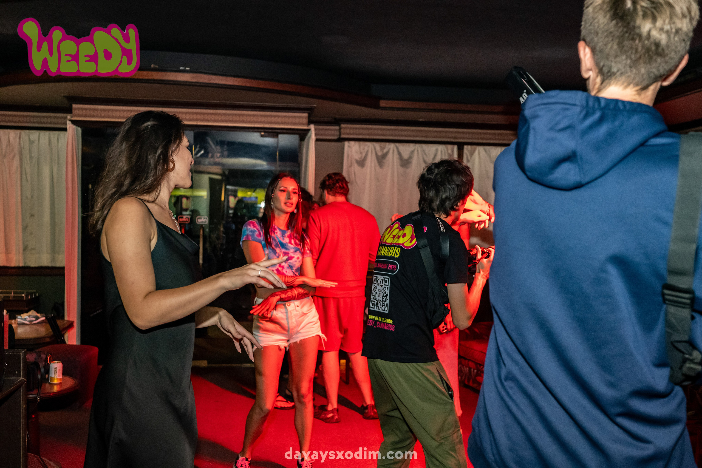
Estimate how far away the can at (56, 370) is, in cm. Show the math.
Opposite edges: (55, 360), (55, 383)
Real span: about 13.3 cm
Span in pixels = 383 - 360 = 23 px
Focal length: about 680 px
Distance = focal length * real span / span in pixels = 680 * 13.3 / 23 = 393.2 cm
